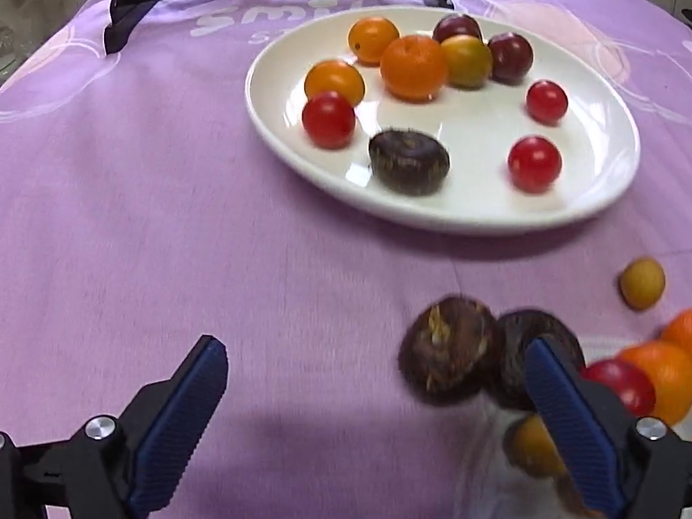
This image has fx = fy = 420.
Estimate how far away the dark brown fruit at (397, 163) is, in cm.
21.3
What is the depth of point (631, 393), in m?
0.115
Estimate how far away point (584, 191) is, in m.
0.225
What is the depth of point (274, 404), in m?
0.153
